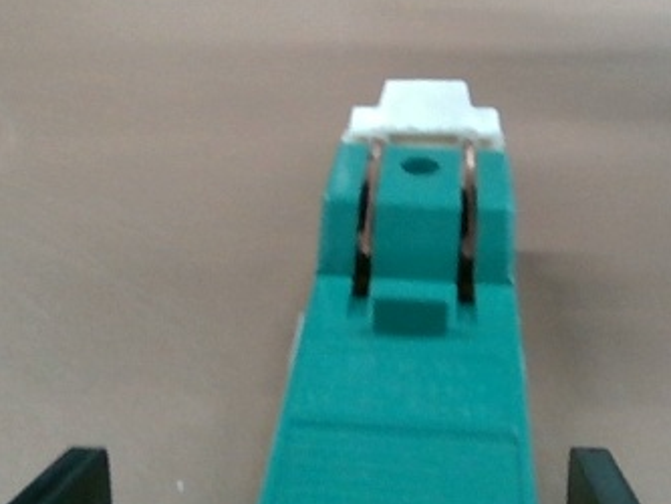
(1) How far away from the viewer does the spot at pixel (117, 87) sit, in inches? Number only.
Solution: 13.3
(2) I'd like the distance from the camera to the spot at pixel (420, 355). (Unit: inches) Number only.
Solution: 5.7
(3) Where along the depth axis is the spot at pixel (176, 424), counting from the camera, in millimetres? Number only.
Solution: 176
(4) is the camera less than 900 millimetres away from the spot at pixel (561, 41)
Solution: yep
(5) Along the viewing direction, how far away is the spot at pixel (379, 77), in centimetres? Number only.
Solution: 34.5
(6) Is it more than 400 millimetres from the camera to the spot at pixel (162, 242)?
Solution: nope
